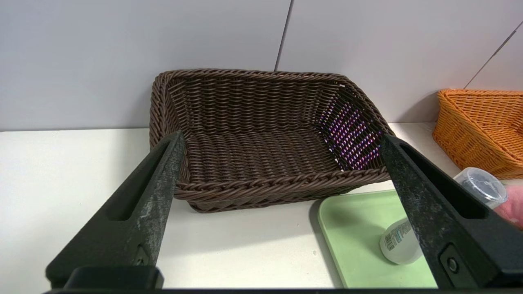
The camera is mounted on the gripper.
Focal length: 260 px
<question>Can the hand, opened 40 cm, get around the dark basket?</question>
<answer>yes</answer>
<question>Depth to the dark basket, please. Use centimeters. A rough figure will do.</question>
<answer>about 43 cm</answer>
